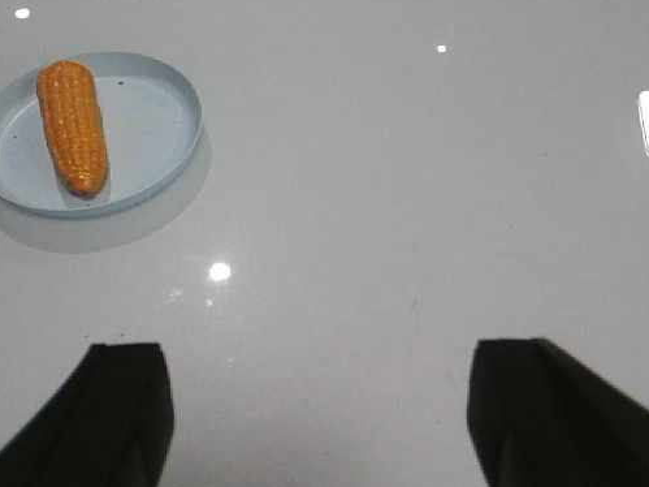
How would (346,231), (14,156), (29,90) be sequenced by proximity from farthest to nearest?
(29,90)
(14,156)
(346,231)

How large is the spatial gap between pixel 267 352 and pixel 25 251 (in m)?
0.197

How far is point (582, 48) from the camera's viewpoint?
0.611 m

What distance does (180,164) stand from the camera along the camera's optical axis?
493 millimetres

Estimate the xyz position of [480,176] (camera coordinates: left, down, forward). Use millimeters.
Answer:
(-125, -54, 515)

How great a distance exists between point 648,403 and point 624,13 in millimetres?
413

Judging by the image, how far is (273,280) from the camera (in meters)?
0.456

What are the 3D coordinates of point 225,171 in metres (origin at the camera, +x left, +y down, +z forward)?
(0.080, -0.058, 0.513)

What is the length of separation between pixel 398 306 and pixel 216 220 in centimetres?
15.2

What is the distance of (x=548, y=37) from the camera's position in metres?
0.619

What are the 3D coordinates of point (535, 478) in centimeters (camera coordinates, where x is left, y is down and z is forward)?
(-2.7, 3.0, 8.4)

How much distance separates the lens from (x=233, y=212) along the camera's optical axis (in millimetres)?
489

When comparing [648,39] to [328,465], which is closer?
[328,465]

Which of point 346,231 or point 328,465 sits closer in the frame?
point 328,465

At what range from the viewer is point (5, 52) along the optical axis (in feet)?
1.949

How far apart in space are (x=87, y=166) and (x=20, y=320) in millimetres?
121

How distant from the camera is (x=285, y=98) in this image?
1.849 feet

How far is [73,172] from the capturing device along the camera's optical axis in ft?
1.541

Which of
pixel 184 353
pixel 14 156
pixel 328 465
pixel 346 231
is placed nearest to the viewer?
pixel 328 465

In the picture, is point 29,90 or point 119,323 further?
point 29,90

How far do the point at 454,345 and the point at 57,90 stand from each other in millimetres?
360

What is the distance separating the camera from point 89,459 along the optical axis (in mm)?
82

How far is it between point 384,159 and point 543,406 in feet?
1.440
